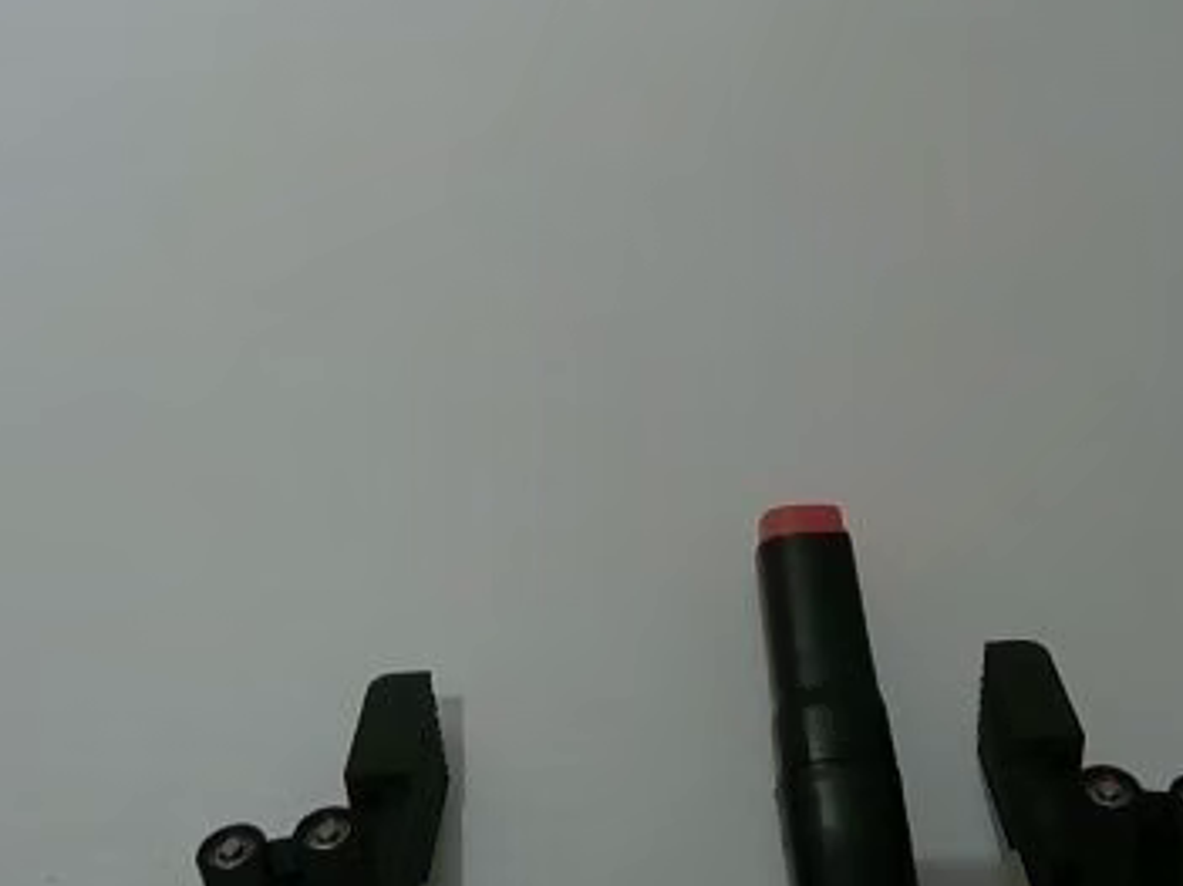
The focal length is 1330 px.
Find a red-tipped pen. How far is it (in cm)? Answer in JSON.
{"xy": [810, 661], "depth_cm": 17.8}
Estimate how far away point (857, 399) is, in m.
0.228
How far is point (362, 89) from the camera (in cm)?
26.1
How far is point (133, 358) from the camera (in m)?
0.228
